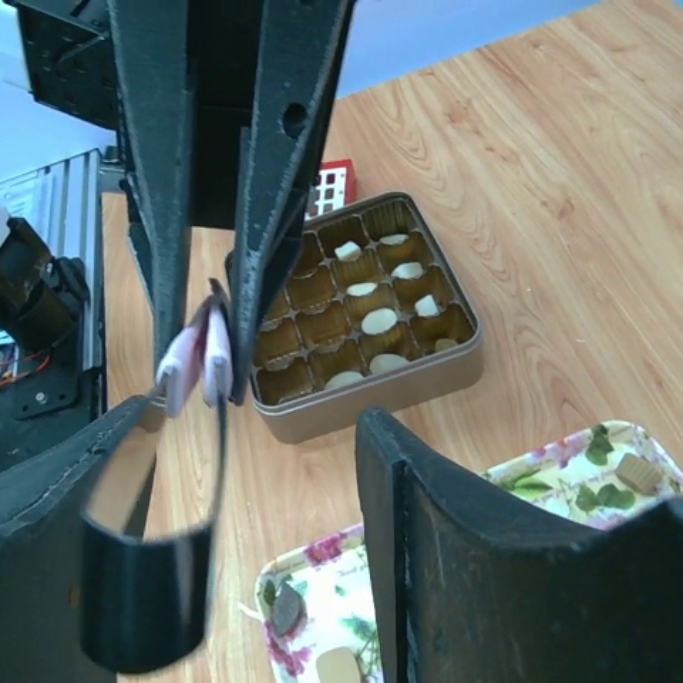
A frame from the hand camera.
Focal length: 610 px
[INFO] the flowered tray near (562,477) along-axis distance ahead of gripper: 117 millimeters
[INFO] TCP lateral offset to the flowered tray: right 205 millimeters
